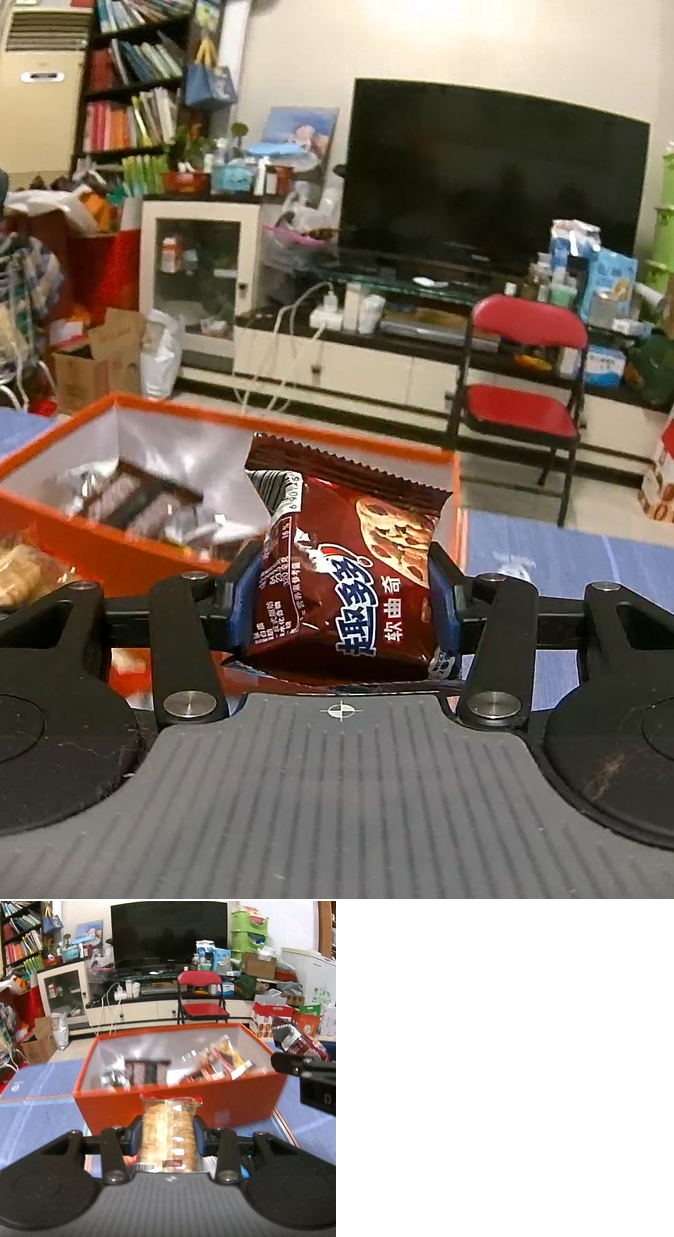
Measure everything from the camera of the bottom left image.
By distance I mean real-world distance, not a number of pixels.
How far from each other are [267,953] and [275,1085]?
168.5 centimetres

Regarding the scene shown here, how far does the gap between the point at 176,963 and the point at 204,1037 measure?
1459 mm

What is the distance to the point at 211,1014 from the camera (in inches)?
44.51

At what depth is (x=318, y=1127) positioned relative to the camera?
255mm

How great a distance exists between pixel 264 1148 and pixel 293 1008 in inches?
66.03

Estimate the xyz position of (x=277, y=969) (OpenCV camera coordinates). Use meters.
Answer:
(1.010, -0.932, 1.404)

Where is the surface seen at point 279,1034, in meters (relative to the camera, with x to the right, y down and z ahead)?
(0.097, -0.030, 0.145)

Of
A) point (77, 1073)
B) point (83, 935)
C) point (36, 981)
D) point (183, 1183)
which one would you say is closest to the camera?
point (183, 1183)

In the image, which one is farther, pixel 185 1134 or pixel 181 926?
pixel 181 926

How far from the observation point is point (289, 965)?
1.32 meters

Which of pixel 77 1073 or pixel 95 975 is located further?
pixel 95 975

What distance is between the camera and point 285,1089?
345 mm

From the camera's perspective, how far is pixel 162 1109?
139 mm

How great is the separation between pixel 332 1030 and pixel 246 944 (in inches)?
51.19

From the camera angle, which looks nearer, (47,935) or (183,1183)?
(183,1183)

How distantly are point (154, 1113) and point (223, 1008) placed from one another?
1263mm

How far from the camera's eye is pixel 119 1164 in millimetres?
67

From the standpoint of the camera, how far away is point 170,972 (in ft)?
4.68

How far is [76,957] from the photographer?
125.6cm

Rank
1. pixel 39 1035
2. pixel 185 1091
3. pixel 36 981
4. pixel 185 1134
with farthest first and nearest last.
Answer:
pixel 36 981 > pixel 39 1035 > pixel 185 1091 > pixel 185 1134

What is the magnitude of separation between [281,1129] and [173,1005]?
1.31 meters

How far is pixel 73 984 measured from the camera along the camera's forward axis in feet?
4.63

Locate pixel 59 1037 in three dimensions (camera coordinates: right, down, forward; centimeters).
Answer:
(-87.3, -25.4, 137.2)
